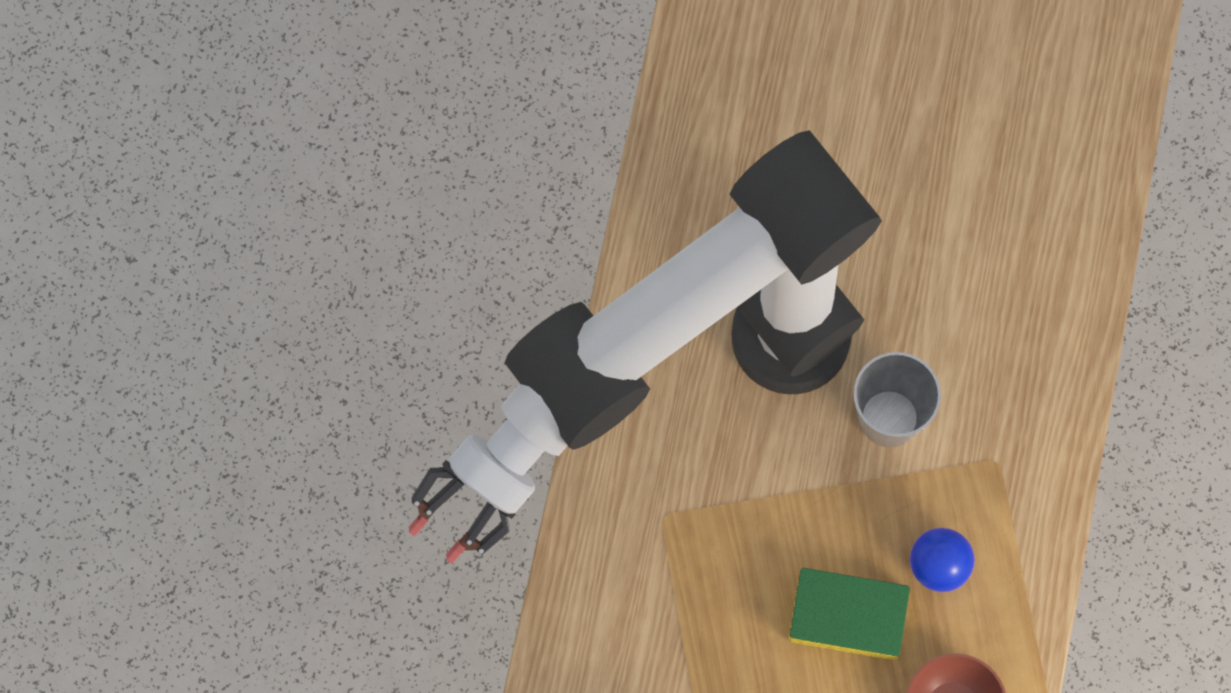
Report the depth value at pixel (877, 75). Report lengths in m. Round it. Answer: 3.5
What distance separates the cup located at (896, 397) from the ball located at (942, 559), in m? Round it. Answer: 0.2
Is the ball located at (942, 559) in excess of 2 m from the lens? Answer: yes
